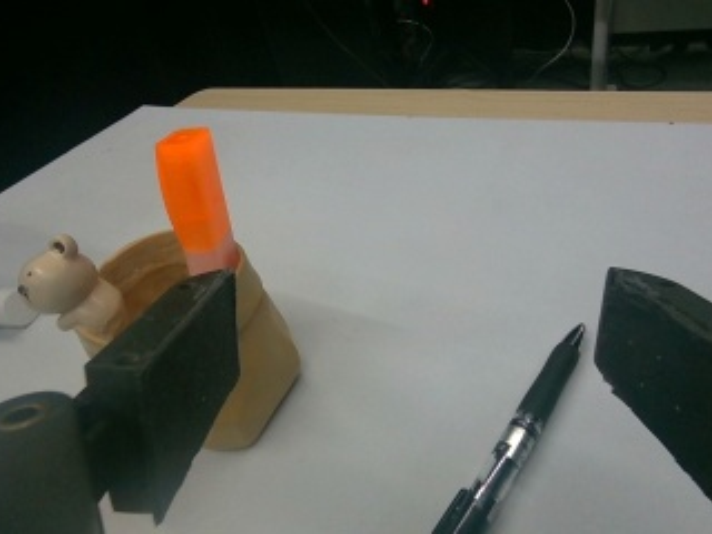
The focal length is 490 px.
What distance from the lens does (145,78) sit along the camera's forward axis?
4.772 feet

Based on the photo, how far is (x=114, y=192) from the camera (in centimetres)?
45.8

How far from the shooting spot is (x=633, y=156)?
0.30 m

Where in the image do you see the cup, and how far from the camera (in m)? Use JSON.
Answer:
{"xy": [261, 359], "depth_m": 0.204}

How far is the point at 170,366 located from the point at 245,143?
0.43 metres

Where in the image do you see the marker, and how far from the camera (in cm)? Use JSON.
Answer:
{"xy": [192, 201], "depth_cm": 17.0}

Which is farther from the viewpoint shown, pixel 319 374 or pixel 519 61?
pixel 519 61

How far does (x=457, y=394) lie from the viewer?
0.21m

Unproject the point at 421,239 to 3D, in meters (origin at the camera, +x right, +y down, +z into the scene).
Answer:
(0.040, -0.017, 0.294)

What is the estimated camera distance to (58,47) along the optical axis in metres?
1.22

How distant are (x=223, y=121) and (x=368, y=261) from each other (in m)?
0.32

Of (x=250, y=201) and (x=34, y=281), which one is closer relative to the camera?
(x=34, y=281)

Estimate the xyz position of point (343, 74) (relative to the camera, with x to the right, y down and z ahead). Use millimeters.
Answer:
(-38, -614, 1540)

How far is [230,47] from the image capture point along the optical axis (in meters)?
1.51

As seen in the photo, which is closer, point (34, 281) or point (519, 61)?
point (34, 281)

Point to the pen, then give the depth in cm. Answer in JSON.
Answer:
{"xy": [526, 430], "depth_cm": 18.0}

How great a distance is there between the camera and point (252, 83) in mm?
1571

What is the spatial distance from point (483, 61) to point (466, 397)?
1.74 meters

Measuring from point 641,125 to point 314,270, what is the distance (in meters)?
0.24

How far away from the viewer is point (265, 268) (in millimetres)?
312
